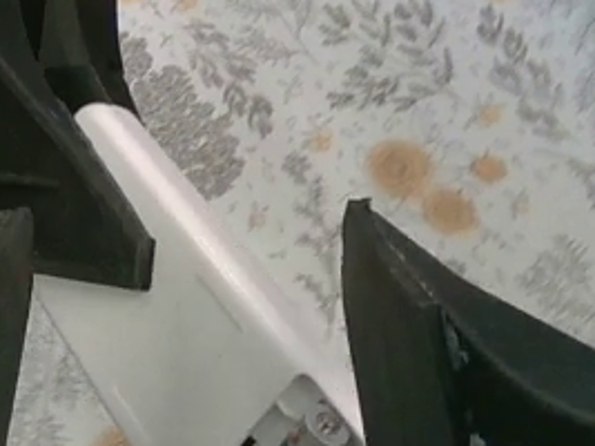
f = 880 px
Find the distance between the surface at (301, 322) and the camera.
Close to 20.7 centimeters.
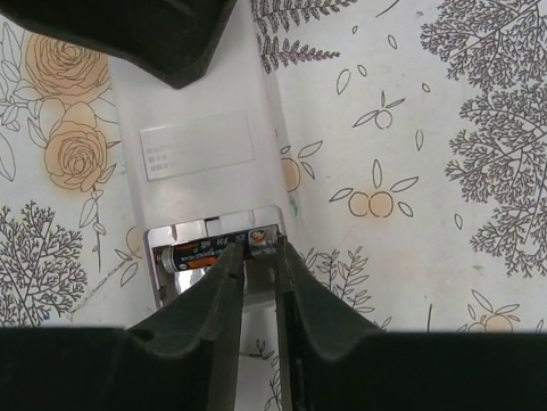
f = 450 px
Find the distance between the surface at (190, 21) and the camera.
Close to 12.0 centimeters.
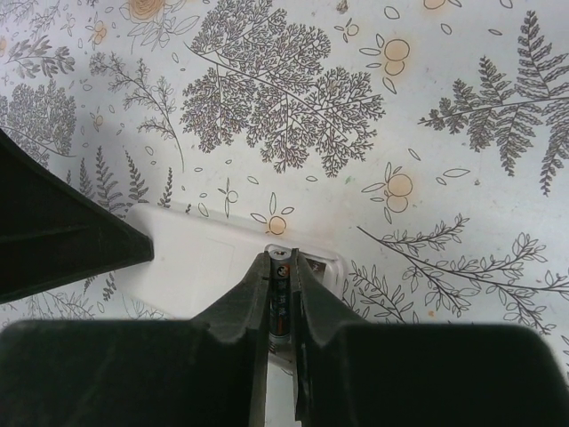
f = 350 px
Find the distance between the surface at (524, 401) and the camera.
Close to 3.0 centimeters.
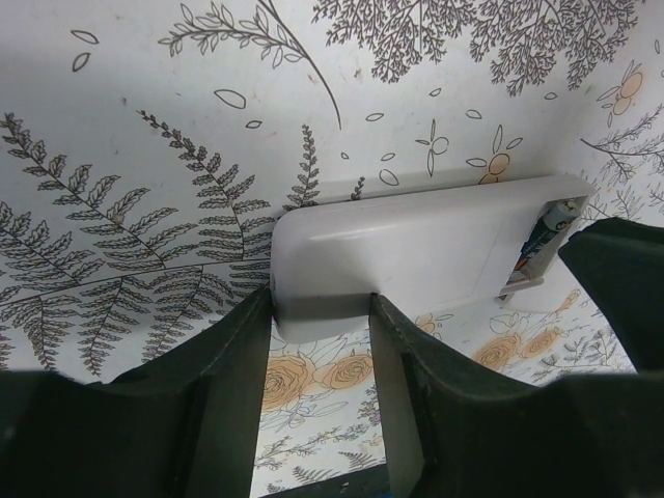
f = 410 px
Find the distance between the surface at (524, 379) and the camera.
Close to 29.7 centimeters.
